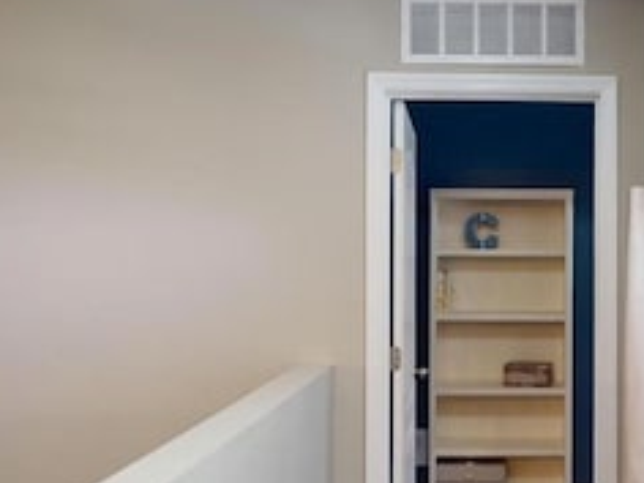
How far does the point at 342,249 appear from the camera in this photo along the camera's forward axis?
8.77ft

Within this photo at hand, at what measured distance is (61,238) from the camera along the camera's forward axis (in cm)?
272

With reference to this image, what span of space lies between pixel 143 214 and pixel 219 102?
1.56ft

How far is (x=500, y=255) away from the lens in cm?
389

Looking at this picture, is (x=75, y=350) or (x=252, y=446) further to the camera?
(x=75, y=350)

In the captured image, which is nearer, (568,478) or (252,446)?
(252,446)

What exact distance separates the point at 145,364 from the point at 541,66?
1.71 metres

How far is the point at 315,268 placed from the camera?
2.68 meters

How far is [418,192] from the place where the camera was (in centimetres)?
409

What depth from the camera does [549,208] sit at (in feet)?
13.2

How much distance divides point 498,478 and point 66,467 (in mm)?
2207

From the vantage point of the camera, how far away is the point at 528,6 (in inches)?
104

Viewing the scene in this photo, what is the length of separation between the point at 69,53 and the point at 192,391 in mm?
1261

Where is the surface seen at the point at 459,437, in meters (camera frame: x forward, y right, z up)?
(4.03, 0.74, -1.04)

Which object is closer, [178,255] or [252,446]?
[252,446]

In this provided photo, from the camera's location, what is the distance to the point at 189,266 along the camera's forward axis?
2.69 meters

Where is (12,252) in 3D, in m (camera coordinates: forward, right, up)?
(2.72, -1.08, -0.04)

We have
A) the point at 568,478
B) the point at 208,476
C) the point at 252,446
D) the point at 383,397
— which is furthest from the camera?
the point at 568,478

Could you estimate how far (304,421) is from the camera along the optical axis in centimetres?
222

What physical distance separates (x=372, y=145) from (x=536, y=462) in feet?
7.24

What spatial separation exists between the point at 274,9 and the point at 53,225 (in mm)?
1081

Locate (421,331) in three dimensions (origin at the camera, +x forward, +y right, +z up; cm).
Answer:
(400, 53, -48)

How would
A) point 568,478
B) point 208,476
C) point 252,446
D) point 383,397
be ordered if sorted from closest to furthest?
point 208,476 < point 252,446 < point 383,397 < point 568,478
